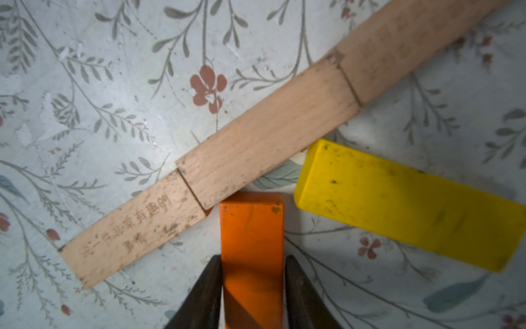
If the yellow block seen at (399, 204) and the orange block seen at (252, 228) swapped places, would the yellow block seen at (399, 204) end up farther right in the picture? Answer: no
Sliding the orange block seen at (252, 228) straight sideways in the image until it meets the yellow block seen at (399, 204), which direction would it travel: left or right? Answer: right
